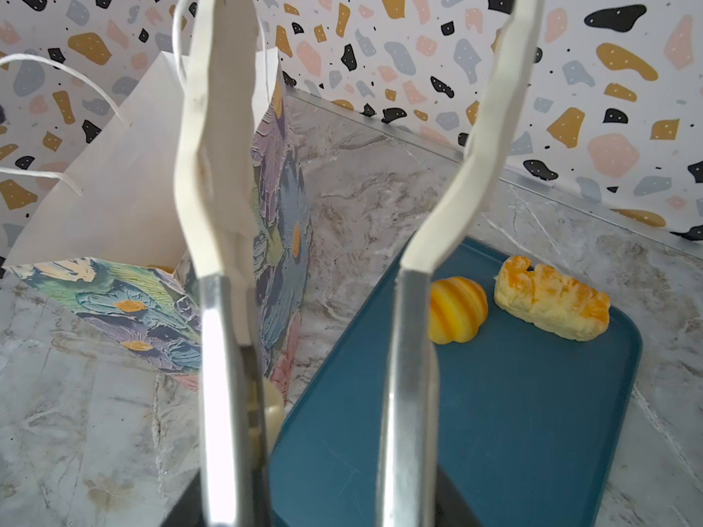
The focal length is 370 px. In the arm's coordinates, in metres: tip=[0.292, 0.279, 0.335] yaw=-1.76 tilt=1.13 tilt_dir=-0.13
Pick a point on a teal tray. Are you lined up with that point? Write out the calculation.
Teal tray: at (532, 390)
Where the gripper would land if lowered straight down: (361, 526)
Gap right in the picture: about 0.187 m
Gap up in the picture: about 0.110 m
Picture right, in the arm's axes = (cos(yaw), sin(yaw)) = (cos(-1.76), sin(-1.76)) = (-0.188, -0.982)
Picture up, in the arm's axes = (-sin(yaw), cos(yaw)) = (0.982, -0.188)
Move = gap right * picture right + gap up * picture up = 0.187 * (-0.188, -0.982) + 0.110 * (0.982, -0.188) = (0.073, -0.204) m
Goal = tip + move = (0.292, 0.279) + (0.073, -0.204) = (0.365, 0.075) m
Distance to move = sqrt(0.073^2 + (-0.204)^2) = 0.217 m
Lined up (within 0.02 m)? 0.217 >= 0.02, so no
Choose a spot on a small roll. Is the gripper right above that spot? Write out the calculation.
Small roll: at (543, 297)
Where the gripper would land if lowered straight down: (361, 526)
Gap right in the picture: about 0.209 m
Gap up in the picture: about 0.187 m
Picture right, in the arm's axes = (cos(yaw), sin(yaw)) = (cos(-1.76), sin(-1.76)) = (-0.188, -0.982)
Picture up, in the arm's axes = (-sin(yaw), cos(yaw)) = (0.982, -0.188)
Move = gap right * picture right + gap up * picture up = 0.209 * (-0.188, -0.982) + 0.187 * (0.982, -0.188) = (0.144, -0.240) m
Goal = tip + move = (0.292, 0.279) + (0.144, -0.240) = (0.436, 0.039) m
Distance to move = sqrt(0.144^2 + (-0.240)^2) = 0.280 m
Lined up (within 0.02 m)? 0.280 >= 0.02, so no
